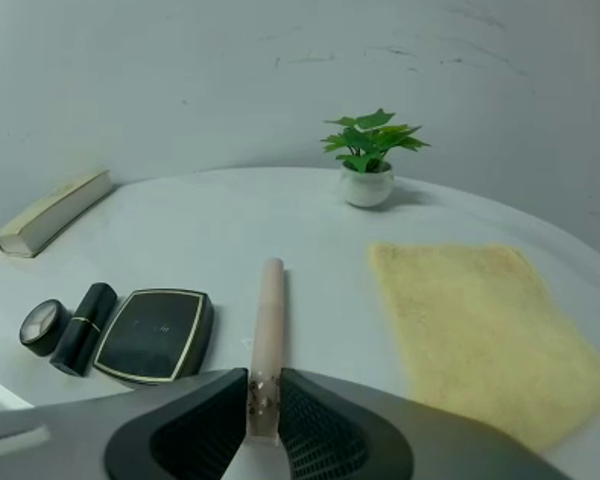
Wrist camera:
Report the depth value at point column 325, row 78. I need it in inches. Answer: Looks like 12.7 in.
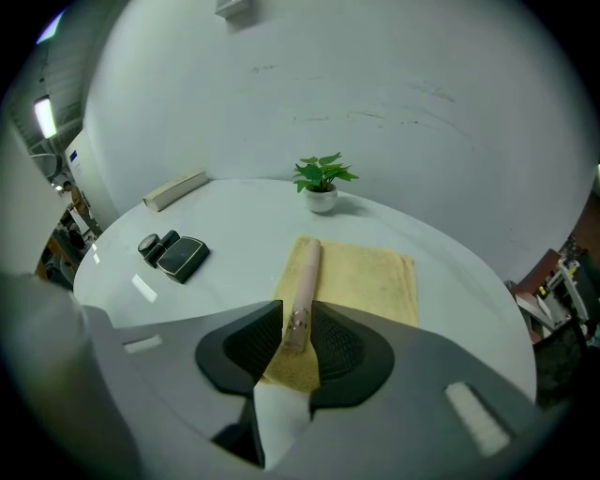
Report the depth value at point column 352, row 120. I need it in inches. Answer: Looks like 10.7 in.
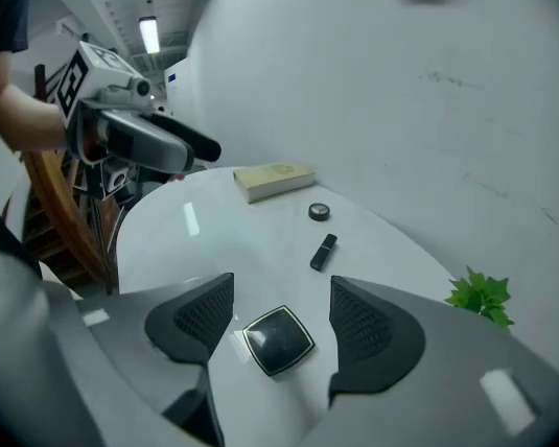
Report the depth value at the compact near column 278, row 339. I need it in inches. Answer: Looks like 6.5 in.
